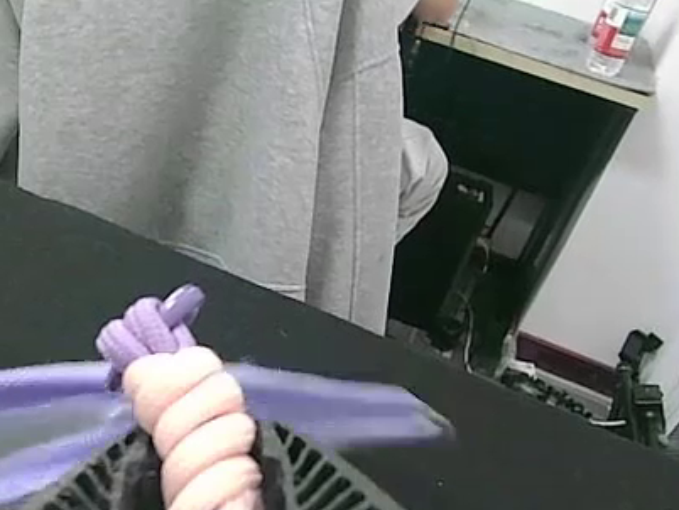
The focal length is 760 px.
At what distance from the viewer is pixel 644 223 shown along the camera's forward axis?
63.96 inches

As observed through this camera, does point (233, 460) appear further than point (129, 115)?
No

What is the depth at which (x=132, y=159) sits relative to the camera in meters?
0.587

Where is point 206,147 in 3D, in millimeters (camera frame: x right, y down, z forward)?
(-104, -84, 597)

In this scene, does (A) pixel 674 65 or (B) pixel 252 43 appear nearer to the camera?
(B) pixel 252 43

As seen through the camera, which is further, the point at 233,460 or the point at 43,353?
the point at 43,353

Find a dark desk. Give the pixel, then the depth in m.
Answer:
(536, 61), 1.268 m

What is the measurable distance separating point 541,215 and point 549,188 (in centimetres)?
6.3

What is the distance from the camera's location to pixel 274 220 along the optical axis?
0.591 meters

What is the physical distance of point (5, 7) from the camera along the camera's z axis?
560 millimetres

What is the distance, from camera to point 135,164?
59.1 cm

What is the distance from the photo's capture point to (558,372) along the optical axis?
5.715 ft

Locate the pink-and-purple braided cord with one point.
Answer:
(191, 404)

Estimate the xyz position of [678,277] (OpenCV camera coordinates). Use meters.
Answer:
(0.666, 0.048, 1.601)

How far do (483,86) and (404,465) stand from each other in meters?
1.091

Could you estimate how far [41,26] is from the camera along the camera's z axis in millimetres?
542

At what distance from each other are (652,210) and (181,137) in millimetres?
1259

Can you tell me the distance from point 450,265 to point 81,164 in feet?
3.134

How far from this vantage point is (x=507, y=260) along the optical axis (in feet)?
5.358
